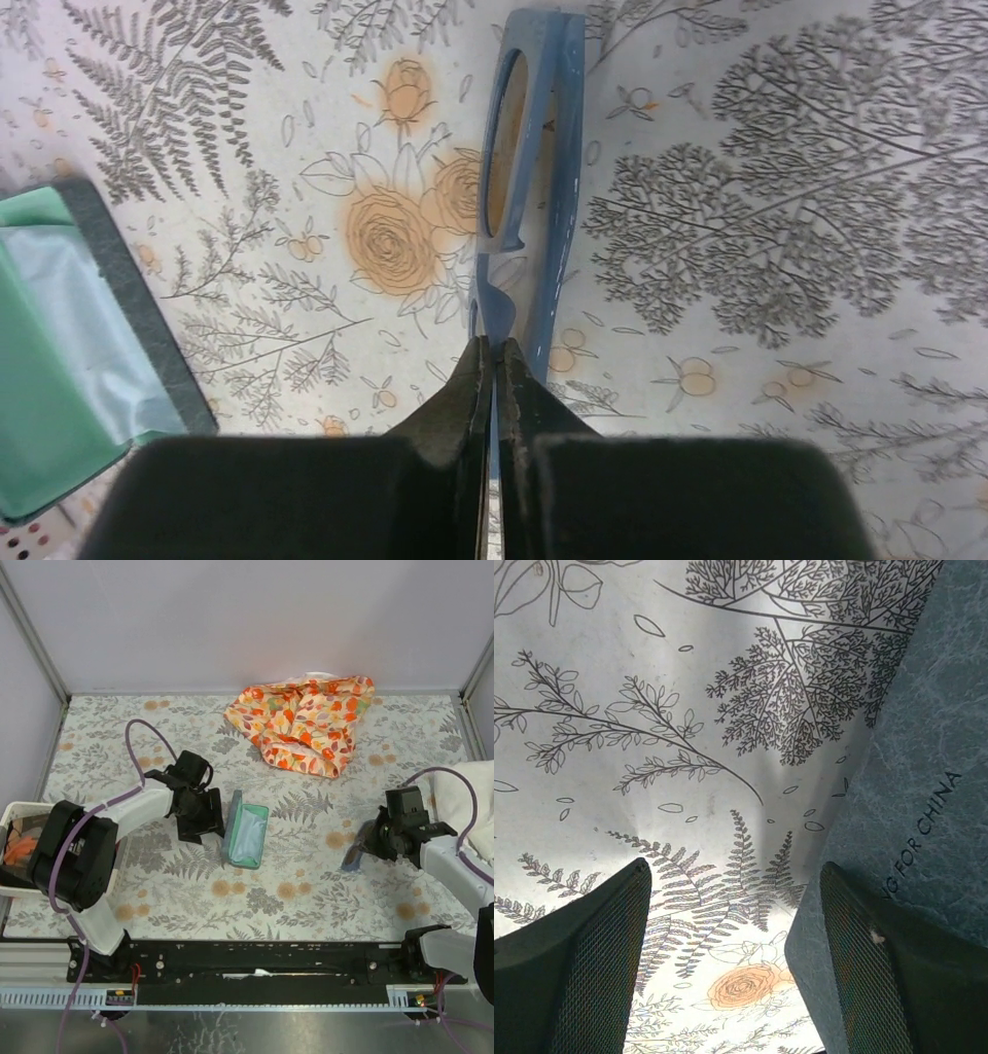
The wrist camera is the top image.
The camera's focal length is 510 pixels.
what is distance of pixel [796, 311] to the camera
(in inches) Roughly 5.8 inches from the viewpoint.
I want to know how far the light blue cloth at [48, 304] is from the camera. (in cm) Maybe 27.0 centimeters.
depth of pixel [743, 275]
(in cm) I'd say 14.8 centimeters.
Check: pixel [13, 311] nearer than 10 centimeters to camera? no
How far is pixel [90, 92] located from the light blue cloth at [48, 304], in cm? Looks like 12.3 centimeters.
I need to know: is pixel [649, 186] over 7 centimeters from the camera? yes
